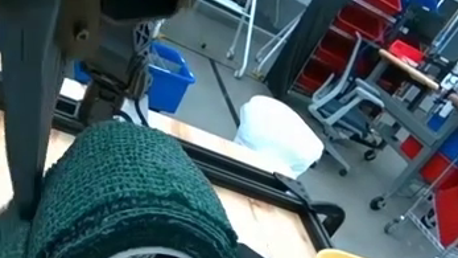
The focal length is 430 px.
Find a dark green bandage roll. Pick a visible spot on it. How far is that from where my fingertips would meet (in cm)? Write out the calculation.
Where the fingertips would meet: pixel (211, 257), depth ~ 10.9 cm
Dark green bandage roll: pixel (128, 193), depth ~ 8.8 cm
Forward = object depth - fingertip depth = 8.8 - 10.9 = -2.1 cm
Right of the fingertips ~ -1.9 cm
Down from the fingertips ~ -1.7 cm
Straight-line distance = sqrt(forward**2 + right**2 + down**2) = sqrt((-2.1)**2 + (-1.9)**2 + (-1.7)**2) = 3.3 cm
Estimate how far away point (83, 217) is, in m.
0.09
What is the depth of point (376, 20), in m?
3.90
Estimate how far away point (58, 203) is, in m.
0.10
